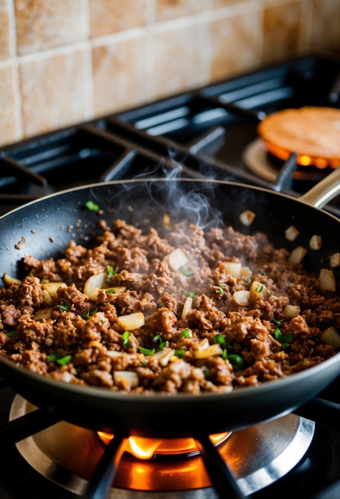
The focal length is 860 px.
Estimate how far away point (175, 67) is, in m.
1.115
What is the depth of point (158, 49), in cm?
107.9
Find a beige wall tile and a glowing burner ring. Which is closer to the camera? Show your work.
Beige wall tile: pixel (53, 92), depth ≈ 98.7 cm
Glowing burner ring: pixel (161, 445), depth ≈ 69.3 cm
Compare the depths: 69.3 < 98.7
Closer to the camera: glowing burner ring
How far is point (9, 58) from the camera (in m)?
0.924
